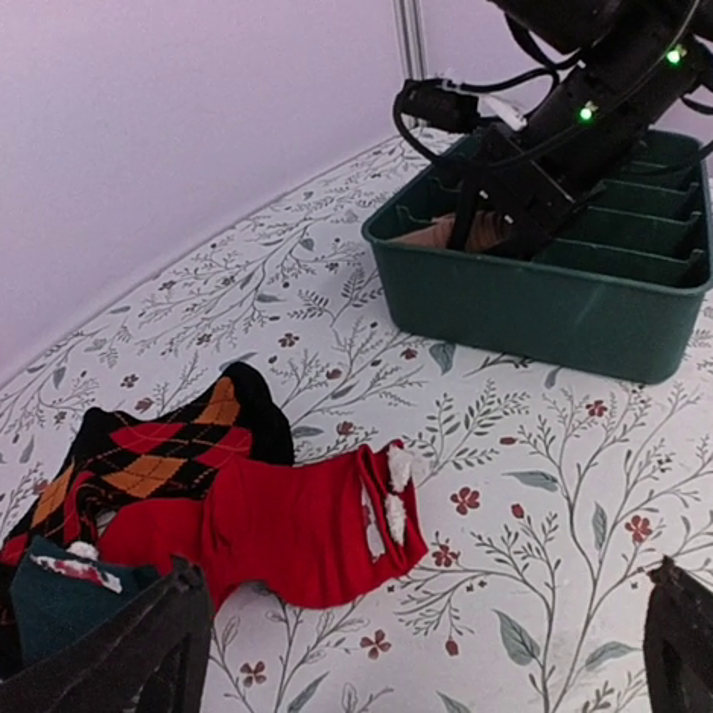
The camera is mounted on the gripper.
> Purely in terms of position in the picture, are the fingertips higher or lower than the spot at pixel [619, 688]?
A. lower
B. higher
B
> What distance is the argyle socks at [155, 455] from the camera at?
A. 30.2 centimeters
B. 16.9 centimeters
A
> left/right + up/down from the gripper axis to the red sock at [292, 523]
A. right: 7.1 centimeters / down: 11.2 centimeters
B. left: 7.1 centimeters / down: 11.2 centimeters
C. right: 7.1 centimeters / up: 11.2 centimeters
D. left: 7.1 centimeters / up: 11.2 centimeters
B
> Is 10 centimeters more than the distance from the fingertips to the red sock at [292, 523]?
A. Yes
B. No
B
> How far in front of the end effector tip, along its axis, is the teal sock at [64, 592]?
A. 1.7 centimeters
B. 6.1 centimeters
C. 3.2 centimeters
B
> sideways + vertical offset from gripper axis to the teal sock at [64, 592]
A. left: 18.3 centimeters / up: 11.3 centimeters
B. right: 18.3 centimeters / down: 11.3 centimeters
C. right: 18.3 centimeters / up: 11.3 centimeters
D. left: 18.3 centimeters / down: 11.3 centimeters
D
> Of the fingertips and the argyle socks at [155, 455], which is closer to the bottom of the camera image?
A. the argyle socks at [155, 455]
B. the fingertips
B
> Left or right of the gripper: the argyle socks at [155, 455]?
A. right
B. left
B
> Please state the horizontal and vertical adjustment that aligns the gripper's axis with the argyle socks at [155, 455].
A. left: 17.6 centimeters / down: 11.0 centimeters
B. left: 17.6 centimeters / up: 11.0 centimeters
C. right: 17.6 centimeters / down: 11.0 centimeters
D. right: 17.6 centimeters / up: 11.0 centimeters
A
